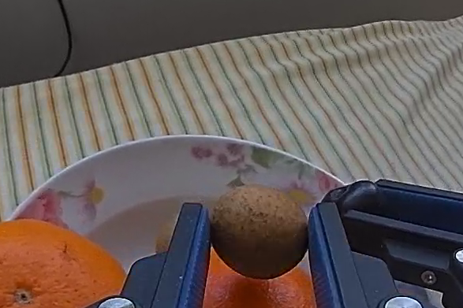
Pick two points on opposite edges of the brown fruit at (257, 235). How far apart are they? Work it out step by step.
True size ≈ 2.4 cm
Endpoints: (253, 278), (262, 186)
Size in pixels = √((262 − 253)² + (278 − 186)²) = 92 px
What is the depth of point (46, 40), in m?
0.441
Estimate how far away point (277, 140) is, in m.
0.269
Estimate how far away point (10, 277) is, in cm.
10.6
